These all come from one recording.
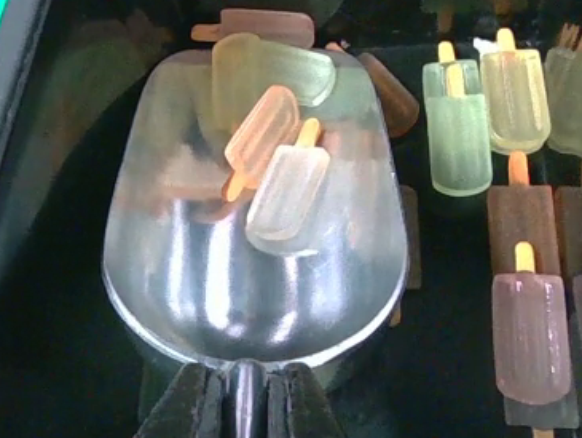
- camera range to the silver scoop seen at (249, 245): 12.2 cm.
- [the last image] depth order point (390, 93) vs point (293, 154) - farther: Point (390, 93).
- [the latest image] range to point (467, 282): 15.3 cm.
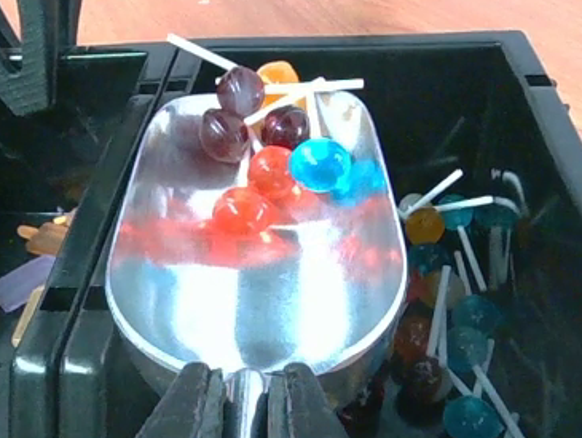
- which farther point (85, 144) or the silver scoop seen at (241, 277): Point (85, 144).
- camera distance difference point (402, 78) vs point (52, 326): 9.1 cm.
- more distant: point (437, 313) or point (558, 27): Point (558, 27).
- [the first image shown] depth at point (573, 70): 14.3 cm.
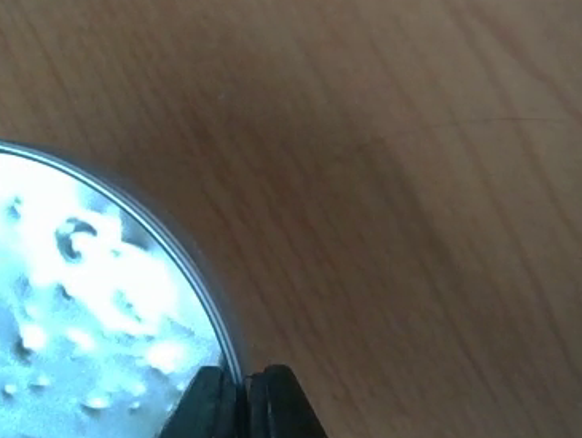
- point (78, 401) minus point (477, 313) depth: -4.8 cm.
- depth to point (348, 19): 15.3 cm.
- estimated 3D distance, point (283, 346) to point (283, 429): 8.2 cm.
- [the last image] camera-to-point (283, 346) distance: 15.5 cm.
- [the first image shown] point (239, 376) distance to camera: 9.0 cm.
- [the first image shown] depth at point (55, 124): 11.1 cm.
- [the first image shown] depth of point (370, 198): 12.6 cm.
